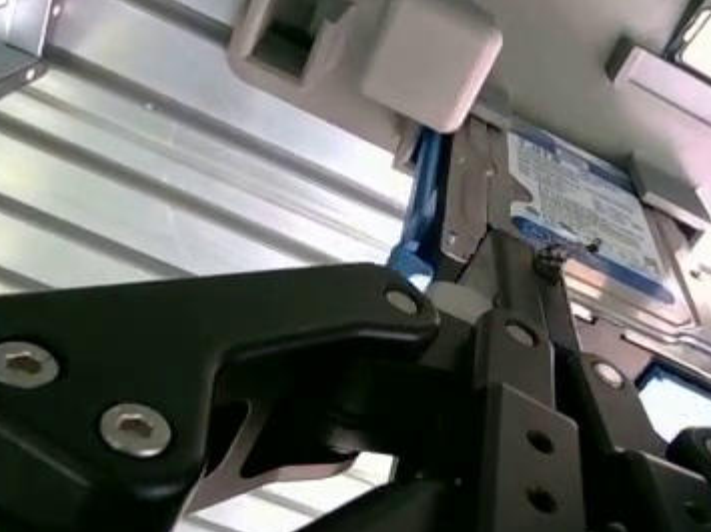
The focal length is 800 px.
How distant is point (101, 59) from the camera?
355mm

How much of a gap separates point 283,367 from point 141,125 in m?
0.290

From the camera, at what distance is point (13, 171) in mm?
386

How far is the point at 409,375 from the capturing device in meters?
0.111

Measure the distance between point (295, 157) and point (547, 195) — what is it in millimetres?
136

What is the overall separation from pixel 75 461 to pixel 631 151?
0.303 m

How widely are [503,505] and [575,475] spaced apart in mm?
14

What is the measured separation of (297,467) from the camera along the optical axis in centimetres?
10.8

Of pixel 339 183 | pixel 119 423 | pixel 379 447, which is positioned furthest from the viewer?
pixel 339 183

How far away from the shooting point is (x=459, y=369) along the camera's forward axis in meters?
0.113

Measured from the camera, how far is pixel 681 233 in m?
0.294

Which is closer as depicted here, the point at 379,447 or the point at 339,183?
the point at 379,447

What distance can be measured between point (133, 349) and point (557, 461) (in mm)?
48

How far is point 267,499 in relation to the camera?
461 millimetres

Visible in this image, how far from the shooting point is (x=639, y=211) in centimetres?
29.3

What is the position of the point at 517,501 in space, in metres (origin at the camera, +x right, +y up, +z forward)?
(0.017, -0.024, 0.079)

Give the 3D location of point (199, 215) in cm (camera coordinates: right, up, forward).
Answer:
(-7.1, 2.3, 38.3)

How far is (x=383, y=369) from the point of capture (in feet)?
0.361

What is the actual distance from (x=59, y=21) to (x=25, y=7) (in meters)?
0.015

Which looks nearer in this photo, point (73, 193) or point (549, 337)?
point (549, 337)

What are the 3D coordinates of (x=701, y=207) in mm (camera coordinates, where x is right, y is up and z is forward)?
(143, 25, 316)

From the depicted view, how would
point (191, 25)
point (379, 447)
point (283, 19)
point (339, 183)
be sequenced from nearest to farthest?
point (379, 447), point (283, 19), point (191, 25), point (339, 183)
